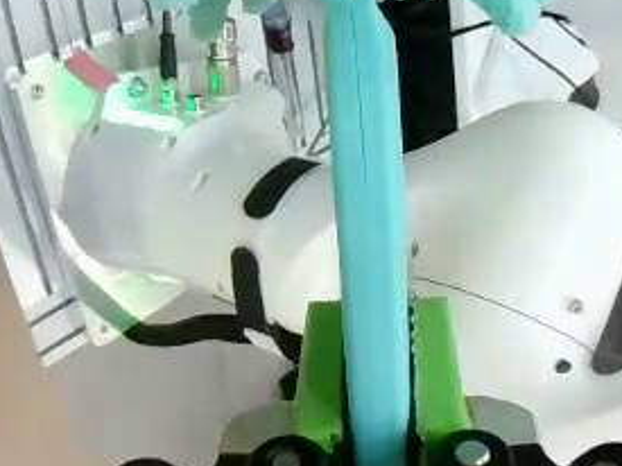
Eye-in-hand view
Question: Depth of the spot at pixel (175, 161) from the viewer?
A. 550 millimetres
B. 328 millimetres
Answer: A

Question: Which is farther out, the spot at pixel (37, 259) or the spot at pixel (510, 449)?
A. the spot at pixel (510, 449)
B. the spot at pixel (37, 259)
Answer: B

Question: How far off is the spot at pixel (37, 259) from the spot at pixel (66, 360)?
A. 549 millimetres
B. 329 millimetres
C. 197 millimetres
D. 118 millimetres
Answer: D

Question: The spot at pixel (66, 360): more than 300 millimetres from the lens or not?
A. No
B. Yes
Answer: B

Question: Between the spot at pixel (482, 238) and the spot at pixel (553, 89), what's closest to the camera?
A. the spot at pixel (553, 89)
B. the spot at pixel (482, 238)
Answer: B

